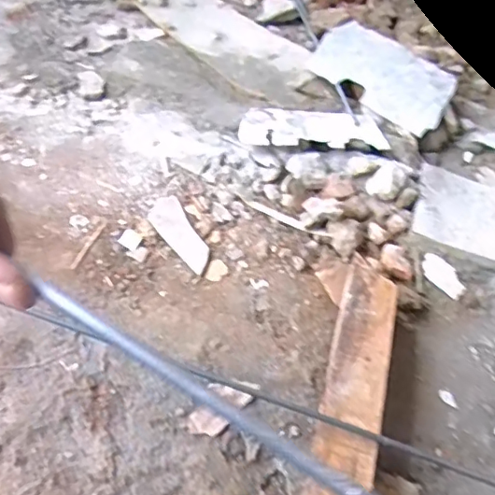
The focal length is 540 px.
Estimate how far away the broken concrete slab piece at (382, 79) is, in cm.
91.9
